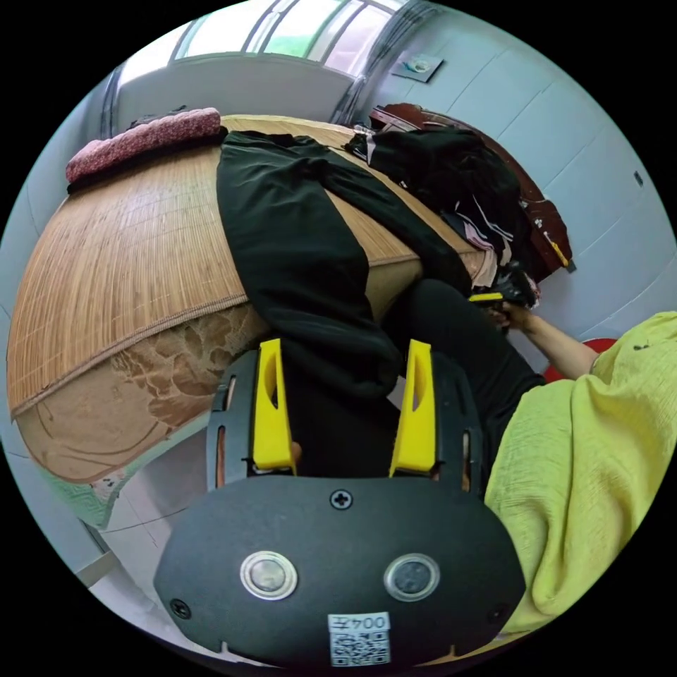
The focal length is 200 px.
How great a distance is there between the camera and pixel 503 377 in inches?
10.35

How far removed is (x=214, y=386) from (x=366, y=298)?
262 mm

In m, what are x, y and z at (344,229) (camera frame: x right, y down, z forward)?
(0.007, -0.211, 0.332)

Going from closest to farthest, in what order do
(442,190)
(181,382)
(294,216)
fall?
1. (181,382)
2. (294,216)
3. (442,190)

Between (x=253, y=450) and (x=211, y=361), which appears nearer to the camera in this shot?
(x=253, y=450)

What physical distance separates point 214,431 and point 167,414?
254 millimetres

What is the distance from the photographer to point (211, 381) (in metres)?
0.239

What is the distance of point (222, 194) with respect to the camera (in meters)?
0.278

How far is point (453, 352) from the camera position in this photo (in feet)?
1.034

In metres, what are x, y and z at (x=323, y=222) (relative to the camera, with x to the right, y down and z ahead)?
(-0.031, -0.220, 0.321)

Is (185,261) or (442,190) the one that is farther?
(442,190)

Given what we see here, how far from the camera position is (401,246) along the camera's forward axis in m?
0.402

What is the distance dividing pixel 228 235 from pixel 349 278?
0.201 m

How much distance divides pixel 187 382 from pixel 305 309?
0.184 m

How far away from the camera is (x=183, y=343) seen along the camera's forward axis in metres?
0.191

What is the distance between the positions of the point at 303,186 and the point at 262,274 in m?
0.278

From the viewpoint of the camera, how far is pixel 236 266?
23.6 centimetres

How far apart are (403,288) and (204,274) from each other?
374 mm

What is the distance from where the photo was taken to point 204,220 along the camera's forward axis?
0.825ft

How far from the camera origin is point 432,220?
610mm

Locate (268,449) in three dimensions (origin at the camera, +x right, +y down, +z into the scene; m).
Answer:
(-0.026, 0.038, 0.064)

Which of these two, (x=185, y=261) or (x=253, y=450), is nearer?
(x=253, y=450)

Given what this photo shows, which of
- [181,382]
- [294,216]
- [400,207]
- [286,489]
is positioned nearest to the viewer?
[286,489]
